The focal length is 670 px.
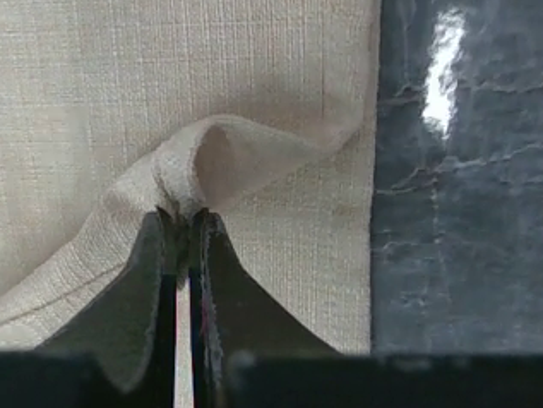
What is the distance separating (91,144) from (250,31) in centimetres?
4.9

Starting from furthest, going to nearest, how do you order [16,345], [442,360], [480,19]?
[16,345] > [480,19] > [442,360]

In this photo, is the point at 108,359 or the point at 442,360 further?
the point at 108,359

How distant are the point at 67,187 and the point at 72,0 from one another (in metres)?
0.048

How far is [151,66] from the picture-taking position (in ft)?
0.500

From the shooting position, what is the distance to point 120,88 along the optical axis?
0.155 metres

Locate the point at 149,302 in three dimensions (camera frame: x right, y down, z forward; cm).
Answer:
(-1.7, 1.4, 9.4)

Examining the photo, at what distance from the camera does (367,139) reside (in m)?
0.153

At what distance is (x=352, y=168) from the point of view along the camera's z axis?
0.514ft

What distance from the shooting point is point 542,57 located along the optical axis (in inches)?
5.57

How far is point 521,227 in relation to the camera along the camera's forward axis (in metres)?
0.157

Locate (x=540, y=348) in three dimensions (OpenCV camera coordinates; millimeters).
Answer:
(63, 34, 169)

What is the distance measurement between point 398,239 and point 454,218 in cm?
1.3

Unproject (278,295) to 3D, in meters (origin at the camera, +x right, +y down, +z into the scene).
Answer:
(0.001, 0.023, 0.173)

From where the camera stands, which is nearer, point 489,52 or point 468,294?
point 489,52

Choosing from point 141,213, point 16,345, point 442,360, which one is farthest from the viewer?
point 16,345

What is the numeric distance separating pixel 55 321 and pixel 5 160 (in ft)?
0.155

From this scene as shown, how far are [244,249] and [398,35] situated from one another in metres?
0.063

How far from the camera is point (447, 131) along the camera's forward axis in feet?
0.493

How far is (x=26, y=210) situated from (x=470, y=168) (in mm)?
110

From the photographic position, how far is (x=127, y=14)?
148 millimetres

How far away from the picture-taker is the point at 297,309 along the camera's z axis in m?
0.174
